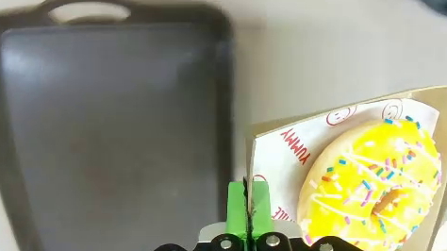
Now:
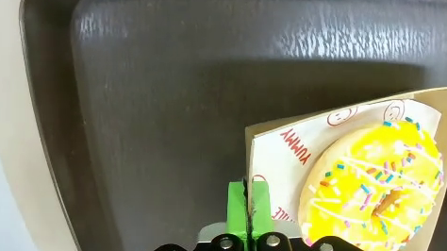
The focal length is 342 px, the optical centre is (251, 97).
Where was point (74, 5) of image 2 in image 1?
out of view
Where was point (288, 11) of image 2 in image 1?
[93, 38]
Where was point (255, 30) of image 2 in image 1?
[78, 48]
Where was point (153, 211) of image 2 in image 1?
[36, 158]
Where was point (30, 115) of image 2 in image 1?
out of view
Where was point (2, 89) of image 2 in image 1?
out of view
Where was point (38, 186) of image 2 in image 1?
out of view
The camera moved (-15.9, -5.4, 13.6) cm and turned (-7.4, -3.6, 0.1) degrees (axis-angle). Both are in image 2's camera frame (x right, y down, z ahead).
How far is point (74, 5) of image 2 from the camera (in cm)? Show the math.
Match in image 1: out of view, so can't triangulate
Depth ≈ 17.2 cm
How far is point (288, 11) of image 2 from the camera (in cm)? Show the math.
Match in image 1: (93, 38)
Lens distortion: too large to triangulate
Depth ≈ 17.9 cm
